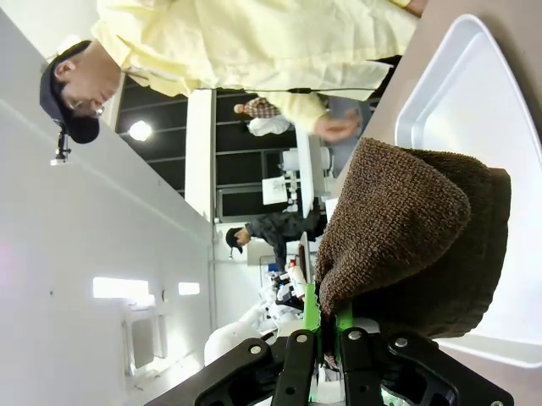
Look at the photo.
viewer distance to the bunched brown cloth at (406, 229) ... 0.09 m.
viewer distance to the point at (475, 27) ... 0.23 m.
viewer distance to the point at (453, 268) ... 0.11 m.
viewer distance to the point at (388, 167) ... 0.10 m.
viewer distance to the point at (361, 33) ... 0.54 m.
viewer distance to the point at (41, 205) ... 1.64 m.
